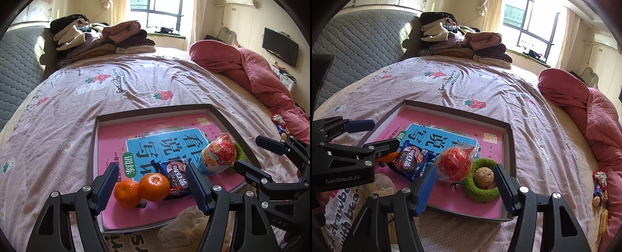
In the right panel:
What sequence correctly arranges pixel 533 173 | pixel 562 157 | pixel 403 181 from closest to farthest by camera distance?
1. pixel 403 181
2. pixel 533 173
3. pixel 562 157

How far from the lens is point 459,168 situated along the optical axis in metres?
0.142

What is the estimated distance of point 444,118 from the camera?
305 millimetres

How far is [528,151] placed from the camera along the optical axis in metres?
0.268

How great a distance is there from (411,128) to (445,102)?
0.151 m

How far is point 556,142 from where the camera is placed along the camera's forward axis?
1.008 feet

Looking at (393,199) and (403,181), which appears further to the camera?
(403,181)

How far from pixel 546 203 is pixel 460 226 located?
0.431 ft

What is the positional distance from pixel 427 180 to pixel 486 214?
0.391ft

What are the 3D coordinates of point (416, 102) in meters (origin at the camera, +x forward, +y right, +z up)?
(0.301, -0.136, 0.092)

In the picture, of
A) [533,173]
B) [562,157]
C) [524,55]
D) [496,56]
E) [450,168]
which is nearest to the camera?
[450,168]

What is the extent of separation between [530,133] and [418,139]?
0.302 metres

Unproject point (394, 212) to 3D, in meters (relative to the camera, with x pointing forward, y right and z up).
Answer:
(0.050, -0.043, -0.046)

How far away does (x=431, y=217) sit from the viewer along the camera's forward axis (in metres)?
0.139

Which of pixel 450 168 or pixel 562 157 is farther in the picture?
pixel 562 157

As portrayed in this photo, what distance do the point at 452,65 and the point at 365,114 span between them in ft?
1.958

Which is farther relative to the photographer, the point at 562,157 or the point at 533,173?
the point at 562,157

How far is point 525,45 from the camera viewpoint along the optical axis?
221.1 centimetres

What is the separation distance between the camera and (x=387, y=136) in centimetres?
23.2

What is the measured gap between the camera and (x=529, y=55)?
2.046m

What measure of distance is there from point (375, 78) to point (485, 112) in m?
0.609

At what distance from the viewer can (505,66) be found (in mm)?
955

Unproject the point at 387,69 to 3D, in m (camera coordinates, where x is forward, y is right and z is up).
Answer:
(0.545, -0.497, 0.420)
